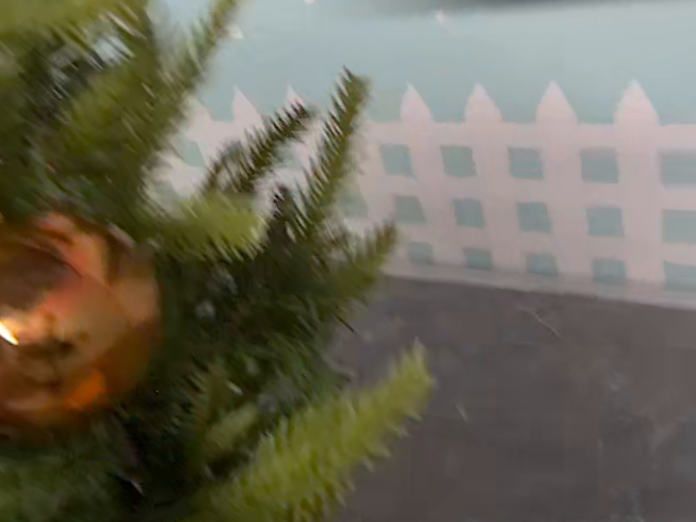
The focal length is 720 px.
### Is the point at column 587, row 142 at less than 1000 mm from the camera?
Yes.

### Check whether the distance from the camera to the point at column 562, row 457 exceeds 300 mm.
Yes.

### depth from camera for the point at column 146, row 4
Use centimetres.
About 16.6 cm from the camera.

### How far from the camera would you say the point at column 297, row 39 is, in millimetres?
Estimated at 608 mm.

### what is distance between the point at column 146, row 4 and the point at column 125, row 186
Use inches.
My estimate is 2.3 in.

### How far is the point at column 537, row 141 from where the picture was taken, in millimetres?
Maybe 548 mm.

